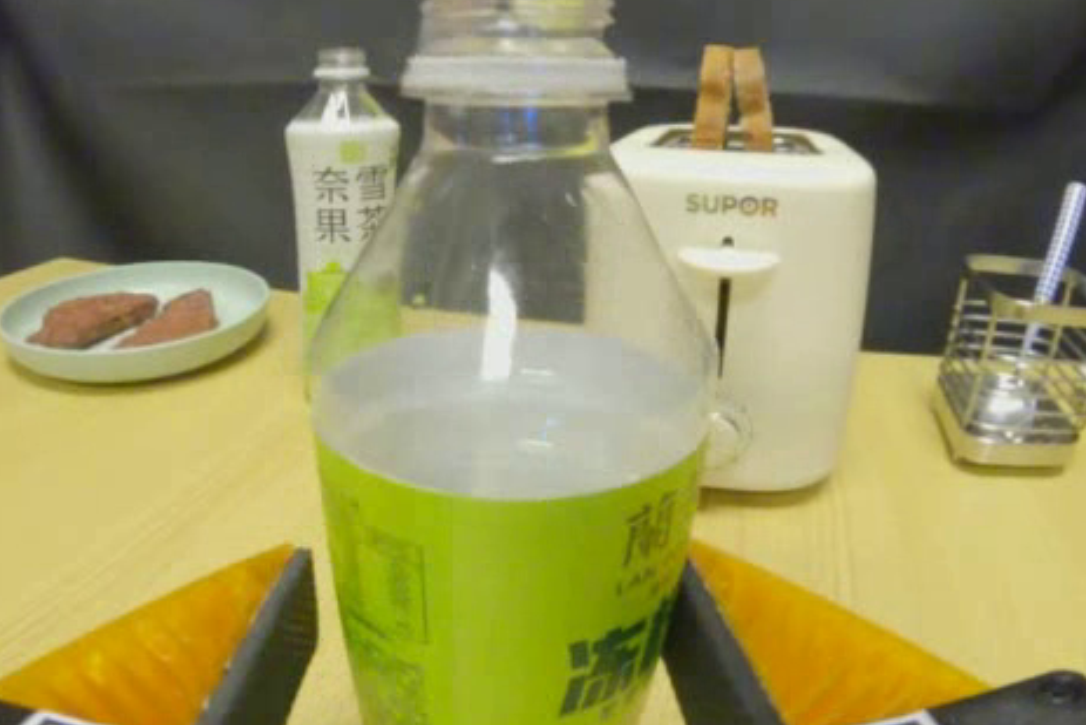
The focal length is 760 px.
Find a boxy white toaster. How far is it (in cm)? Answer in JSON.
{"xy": [758, 212], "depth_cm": 28.7}
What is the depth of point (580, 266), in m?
0.115
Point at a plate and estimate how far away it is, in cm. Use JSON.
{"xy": [238, 287], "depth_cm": 58.1}
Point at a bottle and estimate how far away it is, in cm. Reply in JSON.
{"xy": [507, 353], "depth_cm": 10.9}
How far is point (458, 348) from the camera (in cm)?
11.0
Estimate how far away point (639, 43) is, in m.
0.591
